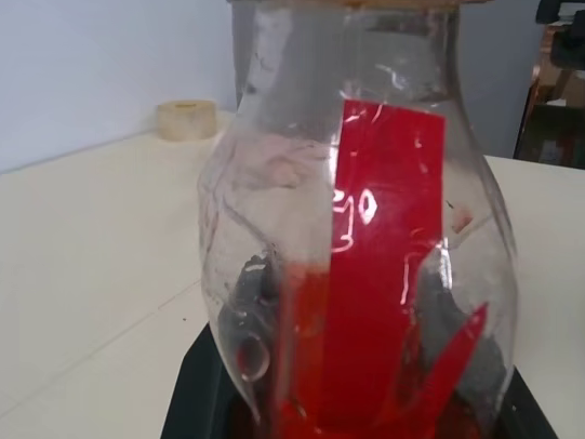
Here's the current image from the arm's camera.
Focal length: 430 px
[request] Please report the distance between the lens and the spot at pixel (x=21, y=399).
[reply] 24.5 cm
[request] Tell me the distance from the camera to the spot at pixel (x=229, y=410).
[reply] 6.0 cm
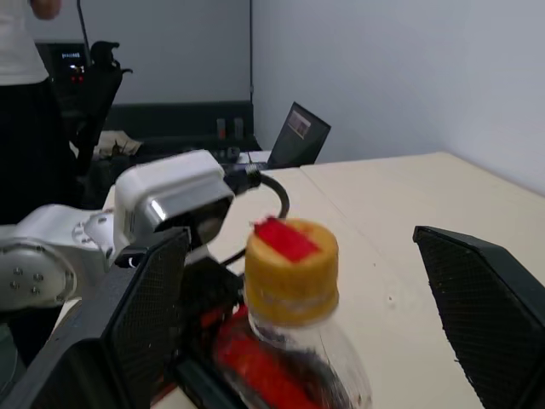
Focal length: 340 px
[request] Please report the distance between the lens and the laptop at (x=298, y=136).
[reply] 96.7 cm
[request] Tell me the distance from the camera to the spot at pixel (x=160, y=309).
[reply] 8.1 cm
